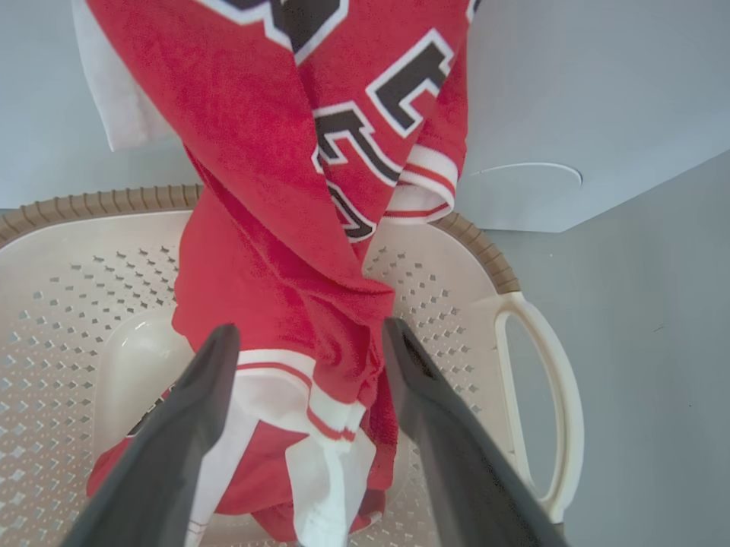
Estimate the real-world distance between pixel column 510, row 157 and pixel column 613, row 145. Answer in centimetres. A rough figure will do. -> That's roughly 6 centimetres.
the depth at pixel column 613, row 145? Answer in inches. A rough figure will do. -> Maybe 9 inches.
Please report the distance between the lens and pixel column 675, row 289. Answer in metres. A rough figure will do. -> That's 0.40 metres.
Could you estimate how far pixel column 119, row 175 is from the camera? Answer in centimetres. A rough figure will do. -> Close to 21 centimetres.
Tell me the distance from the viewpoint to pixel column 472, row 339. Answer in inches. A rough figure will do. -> 9 inches from the camera.
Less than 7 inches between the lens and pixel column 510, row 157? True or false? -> False
